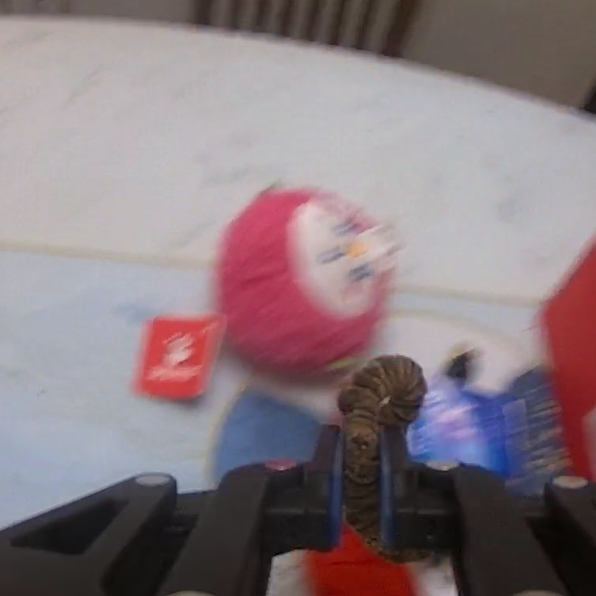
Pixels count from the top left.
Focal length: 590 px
Looking through the camera, the pink plush @ (301,265) is about 28.9 centimeters away.
Side to side, the width of the pink plush @ (301,265) is about 9.4 centimeters.
